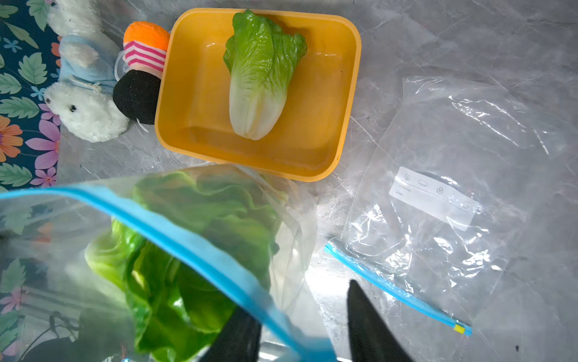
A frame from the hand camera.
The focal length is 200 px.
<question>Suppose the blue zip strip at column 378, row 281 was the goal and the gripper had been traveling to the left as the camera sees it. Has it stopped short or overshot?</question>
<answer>overshot</answer>
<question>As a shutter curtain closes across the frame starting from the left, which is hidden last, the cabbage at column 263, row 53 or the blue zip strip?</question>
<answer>the blue zip strip</answer>
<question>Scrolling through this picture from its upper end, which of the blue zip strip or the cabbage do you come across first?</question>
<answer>the cabbage</answer>
